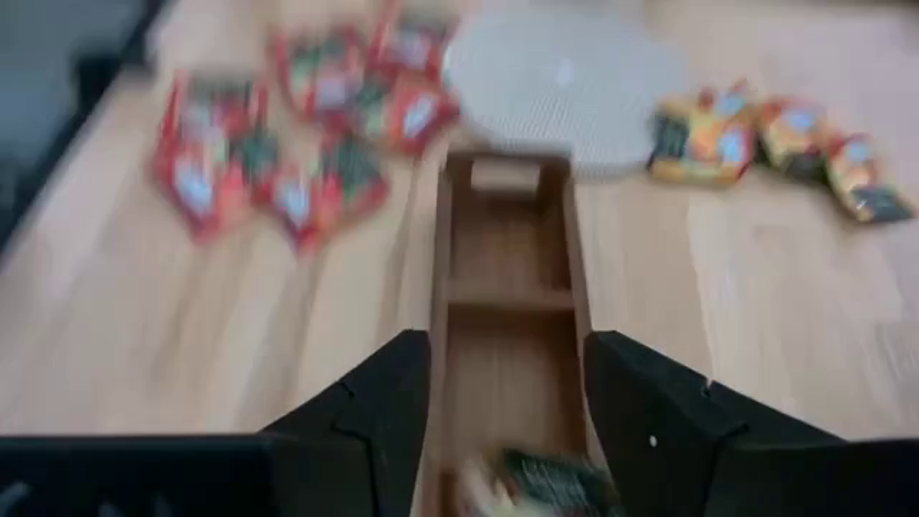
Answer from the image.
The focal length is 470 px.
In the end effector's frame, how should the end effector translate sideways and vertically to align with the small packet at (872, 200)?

Right: 28.8 centimeters and down: 2.1 centimeters

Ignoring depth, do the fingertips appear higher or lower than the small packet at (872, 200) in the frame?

Lower

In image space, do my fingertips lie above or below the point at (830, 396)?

Above

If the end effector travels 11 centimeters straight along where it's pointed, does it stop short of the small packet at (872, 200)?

Yes

